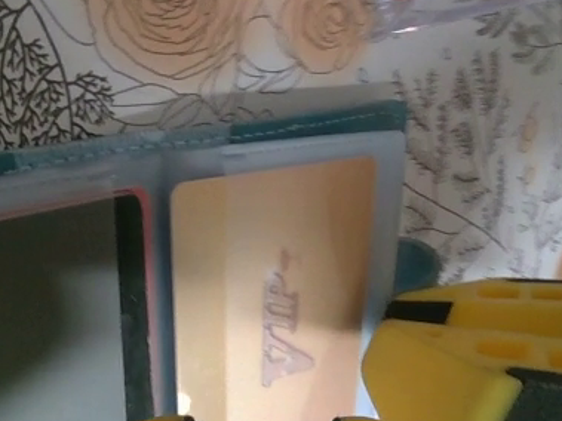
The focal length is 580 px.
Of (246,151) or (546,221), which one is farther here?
(546,221)

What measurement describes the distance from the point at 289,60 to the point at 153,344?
70 millimetres

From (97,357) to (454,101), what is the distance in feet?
0.43

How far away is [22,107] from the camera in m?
0.10

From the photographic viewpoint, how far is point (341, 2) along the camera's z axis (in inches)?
5.46

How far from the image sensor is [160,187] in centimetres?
11.3

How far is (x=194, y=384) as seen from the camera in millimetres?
132

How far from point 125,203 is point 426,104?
0.10m

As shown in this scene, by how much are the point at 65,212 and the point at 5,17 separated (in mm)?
33

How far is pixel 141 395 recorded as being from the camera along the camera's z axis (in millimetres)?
122

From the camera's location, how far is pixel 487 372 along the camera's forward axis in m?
0.10

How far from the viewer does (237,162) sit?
0.12 meters

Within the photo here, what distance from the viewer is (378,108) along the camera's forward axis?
0.520 ft

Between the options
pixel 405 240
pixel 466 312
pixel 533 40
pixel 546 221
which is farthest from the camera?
pixel 546 221

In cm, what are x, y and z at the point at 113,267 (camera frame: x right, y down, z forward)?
(-3.2, 1.1, 11.0)

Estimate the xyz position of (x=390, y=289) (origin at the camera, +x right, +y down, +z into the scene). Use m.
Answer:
(0.032, 0.024, 0.173)

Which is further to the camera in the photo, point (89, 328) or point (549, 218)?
point (549, 218)

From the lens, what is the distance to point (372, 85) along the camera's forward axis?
0.506 feet

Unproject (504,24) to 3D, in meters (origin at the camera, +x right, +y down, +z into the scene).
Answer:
(0.072, -0.060, 0.191)

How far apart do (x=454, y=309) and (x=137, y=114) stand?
9.2 cm

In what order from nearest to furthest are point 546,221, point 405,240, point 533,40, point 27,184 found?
point 27,184 < point 405,240 < point 533,40 < point 546,221

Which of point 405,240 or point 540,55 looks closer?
point 405,240

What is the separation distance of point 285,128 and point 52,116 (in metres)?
0.06
